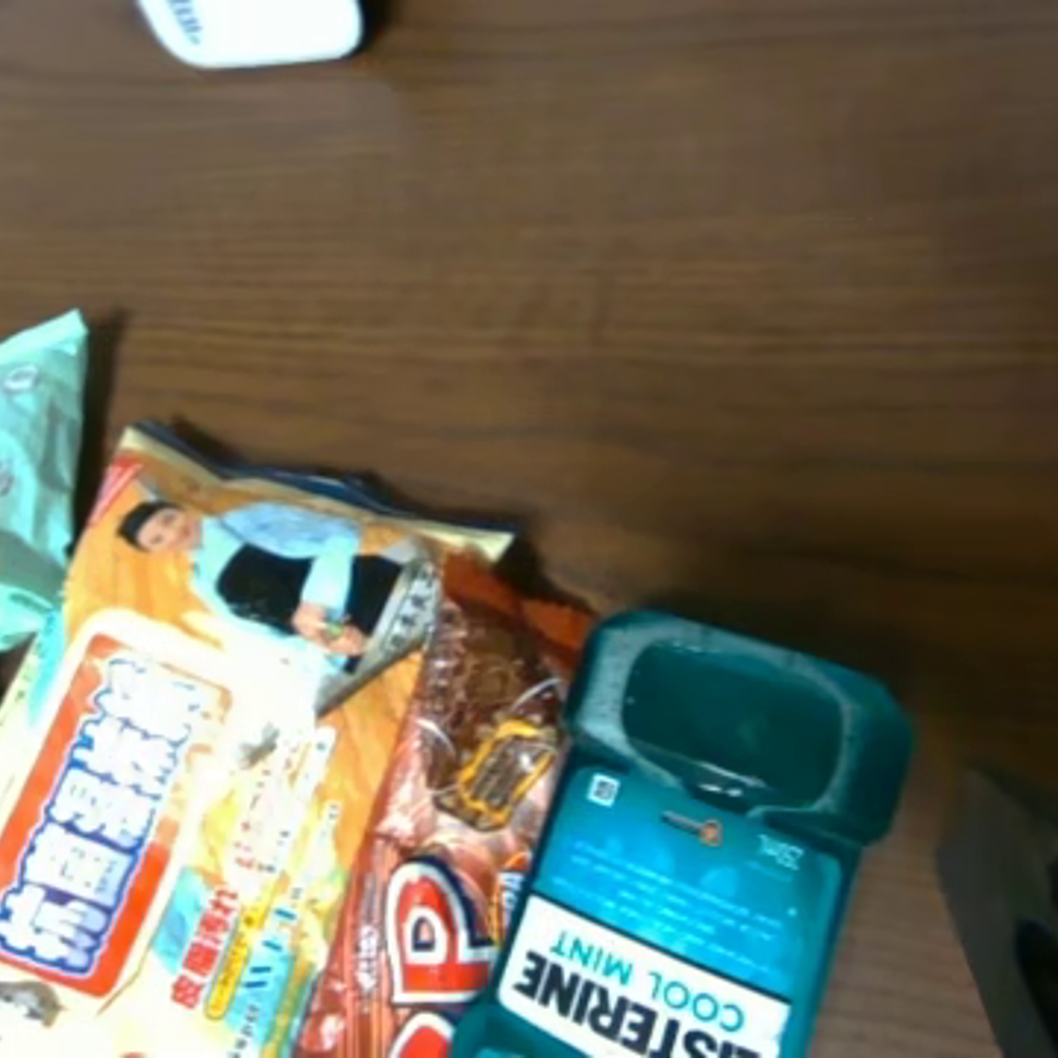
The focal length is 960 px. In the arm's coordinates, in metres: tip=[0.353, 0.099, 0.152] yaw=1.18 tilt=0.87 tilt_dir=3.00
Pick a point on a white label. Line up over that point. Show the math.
White label: pixel (615, 997)
Spot straight below the gripper: (589, 908)
Gap right in the picture ≈ 0.005 m
Gap up in the picture ≈ -0.017 m
Picture right, in the arm's axes = (cos(yaw), sin(yaw)) = (cos(1.18), sin(1.18)) = (0.381, 0.925)
Picture up, in the arm's axes = (-sin(yaw), cos(yaw)) = (-0.925, 0.381)
Move = gap right · picture right + gap up · picture up = 0.005 · (0.381, 0.925) + (-0.017) · (-0.925, 0.381) = (0.018, -0.002) m
Target = tip + move = (0.353, 0.099) + (0.018, -0.002) = (0.371, 0.097) m
Length of the move = √(0.018² + (-0.002)²) = 0.018 m
Already lined up (within 0.02 m)? 0.018 < 0.02, so yes
